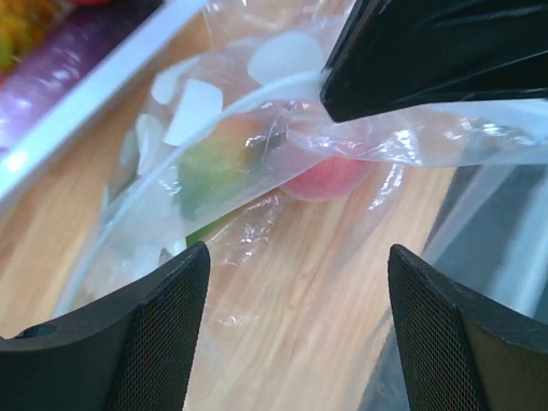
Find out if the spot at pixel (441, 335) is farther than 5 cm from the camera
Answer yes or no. yes
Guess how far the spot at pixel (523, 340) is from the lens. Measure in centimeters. 6.9 cm
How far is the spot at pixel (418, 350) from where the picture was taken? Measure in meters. 0.111 m
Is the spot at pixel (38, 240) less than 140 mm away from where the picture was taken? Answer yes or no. no
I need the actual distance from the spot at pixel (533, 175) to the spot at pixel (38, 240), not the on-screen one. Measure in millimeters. 372 mm
